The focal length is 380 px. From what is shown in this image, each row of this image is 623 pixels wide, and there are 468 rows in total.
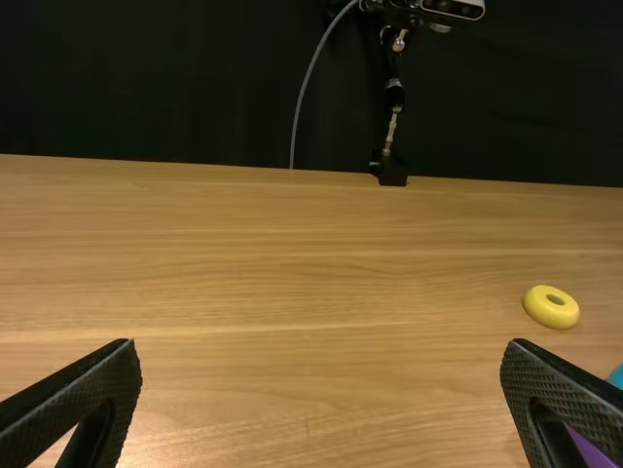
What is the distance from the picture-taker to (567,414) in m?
0.062

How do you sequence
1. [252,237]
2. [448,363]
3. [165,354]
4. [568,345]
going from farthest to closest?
1. [252,237]
2. [568,345]
3. [448,363]
4. [165,354]

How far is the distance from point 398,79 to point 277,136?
0.218 m

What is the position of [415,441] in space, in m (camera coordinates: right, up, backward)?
(0.066, -0.136, -0.246)

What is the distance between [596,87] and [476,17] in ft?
1.418

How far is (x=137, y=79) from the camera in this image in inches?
22.64

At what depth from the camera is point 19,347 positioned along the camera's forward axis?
266 millimetres

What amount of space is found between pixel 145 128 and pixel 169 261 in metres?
0.336

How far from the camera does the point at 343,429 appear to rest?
0.811 feet

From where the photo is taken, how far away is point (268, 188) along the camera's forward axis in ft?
1.794

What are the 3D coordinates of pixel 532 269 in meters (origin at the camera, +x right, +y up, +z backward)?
(0.261, -0.045, -0.452)

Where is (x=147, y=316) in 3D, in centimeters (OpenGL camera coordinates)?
(-13.6, -6.8, -30.8)

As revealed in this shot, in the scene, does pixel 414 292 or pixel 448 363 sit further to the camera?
pixel 414 292

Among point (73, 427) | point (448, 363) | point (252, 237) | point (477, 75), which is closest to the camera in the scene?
point (73, 427)

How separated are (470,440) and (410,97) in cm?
57.7

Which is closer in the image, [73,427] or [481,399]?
[73,427]

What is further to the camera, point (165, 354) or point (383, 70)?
point (383, 70)

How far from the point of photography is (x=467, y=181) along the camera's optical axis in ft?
2.245

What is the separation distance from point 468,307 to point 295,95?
43.0 cm

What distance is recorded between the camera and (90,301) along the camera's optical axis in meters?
0.313

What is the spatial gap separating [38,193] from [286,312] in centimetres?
34.5

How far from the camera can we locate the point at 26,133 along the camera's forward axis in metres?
0.589

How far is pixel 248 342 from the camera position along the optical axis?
299 millimetres
